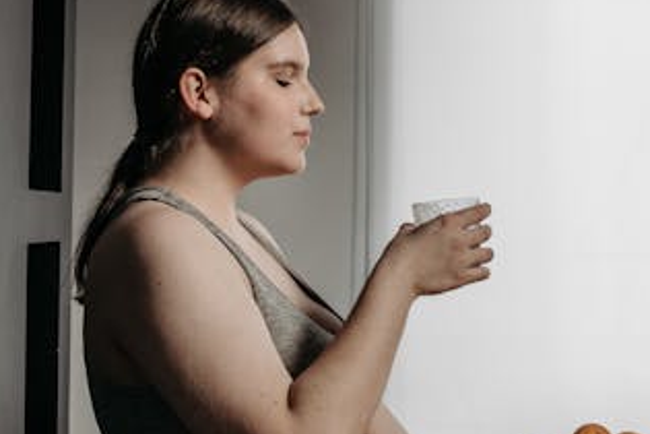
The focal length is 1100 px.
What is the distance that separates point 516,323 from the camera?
2.91 meters

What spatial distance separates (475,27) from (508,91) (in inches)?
7.7

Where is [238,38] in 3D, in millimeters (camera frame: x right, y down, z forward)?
(-102, -212, 1303)

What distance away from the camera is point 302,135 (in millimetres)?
1356

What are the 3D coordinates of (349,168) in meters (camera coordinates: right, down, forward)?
(0.07, -0.13, 2.97)

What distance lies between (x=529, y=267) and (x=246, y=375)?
6.21ft

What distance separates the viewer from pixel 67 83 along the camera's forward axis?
163 cm

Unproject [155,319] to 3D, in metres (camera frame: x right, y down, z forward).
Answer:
(-0.17, 0.10, 1.14)

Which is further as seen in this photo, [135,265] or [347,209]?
[347,209]

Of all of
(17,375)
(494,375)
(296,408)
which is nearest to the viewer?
(296,408)

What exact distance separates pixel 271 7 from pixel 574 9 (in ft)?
5.87

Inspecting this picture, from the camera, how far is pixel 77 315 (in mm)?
3042

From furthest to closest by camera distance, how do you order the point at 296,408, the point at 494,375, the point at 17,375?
the point at 494,375, the point at 17,375, the point at 296,408

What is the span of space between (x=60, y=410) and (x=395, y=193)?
146 cm

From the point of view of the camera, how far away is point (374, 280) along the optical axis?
1251mm

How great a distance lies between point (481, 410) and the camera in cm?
290

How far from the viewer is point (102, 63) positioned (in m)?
3.04

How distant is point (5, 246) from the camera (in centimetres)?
137

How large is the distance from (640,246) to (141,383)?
198cm

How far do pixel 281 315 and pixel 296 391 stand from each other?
0.15 metres

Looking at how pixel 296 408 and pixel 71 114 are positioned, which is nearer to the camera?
pixel 296 408

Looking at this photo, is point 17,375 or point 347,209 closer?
point 17,375

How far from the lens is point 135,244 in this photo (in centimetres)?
118
